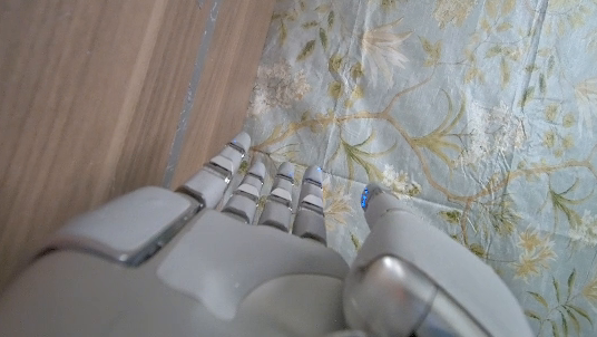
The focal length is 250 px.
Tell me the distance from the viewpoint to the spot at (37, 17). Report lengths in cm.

Approximately 9.4 cm

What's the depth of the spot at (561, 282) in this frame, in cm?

Approximately 52.6 cm

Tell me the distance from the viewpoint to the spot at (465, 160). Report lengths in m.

Approximately 0.487 m

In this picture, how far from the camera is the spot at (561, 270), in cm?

Approximately 52.4 cm

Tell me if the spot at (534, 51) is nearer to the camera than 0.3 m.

No

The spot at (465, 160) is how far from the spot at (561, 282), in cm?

Approximately 32.3 cm

